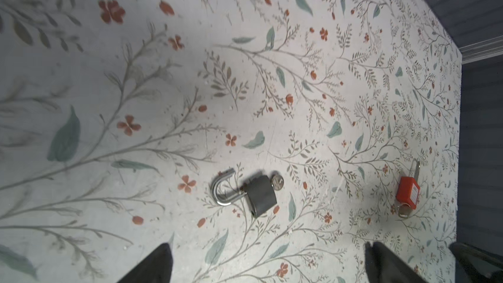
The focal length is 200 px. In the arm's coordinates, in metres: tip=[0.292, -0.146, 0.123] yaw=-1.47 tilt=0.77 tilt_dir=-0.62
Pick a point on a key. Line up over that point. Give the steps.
Key: pixel (277, 182)
Going straight down, the gripper lands at: (204, 208)
Offset right in the picture ≈ 0.081 m
Offset up in the picture ≈ 0.017 m
Picture right, in the arm's axes = (cos(yaw), sin(yaw)) = (cos(-1.47), sin(-1.47)) = (0.101, -0.995)
Picture up, in the arm's axes = (-sin(yaw), cos(yaw)) = (0.995, 0.101)
Move = offset right · picture right + offset up · picture up = 0.081 · (0.101, -0.995) + 0.017 · (0.995, 0.101) = (0.025, -0.079) m
Goal = tip + move = (0.292, -0.146) + (0.025, -0.079) = (0.317, -0.225) m
Distance to move = √(0.025² + (-0.079)²) = 0.083 m
Lined up to begin with (within 0.02 m)? 0.083 ≥ 0.02, so no
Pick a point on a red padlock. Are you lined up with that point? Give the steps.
Red padlock: pixel (409, 192)
Going straight down, the gripper lands at: (204, 208)
Offset right in the picture ≈ 0.369 m
Offset up in the picture ≈ -0.016 m, ignoring height (the point only appears above the landing spot because of the viewpoint)
Picture right, in the arm's axes = (cos(yaw), sin(yaw)) = (cos(-1.47), sin(-1.47)) = (0.101, -0.995)
Picture up, in the arm's axes = (-sin(yaw), cos(yaw)) = (0.995, 0.101)
Move = offset right · picture right + offset up · picture up = 0.369 · (0.101, -0.995) + (-0.016) · (0.995, 0.101) = (0.021, -0.369) m
Goal = tip + move = (0.292, -0.146) + (0.021, -0.369) = (0.313, -0.515) m
Distance to move = √(0.021² + (-0.369)²) = 0.370 m
Lined up (within 0.02 m)? 0.370 ≥ 0.02, so no
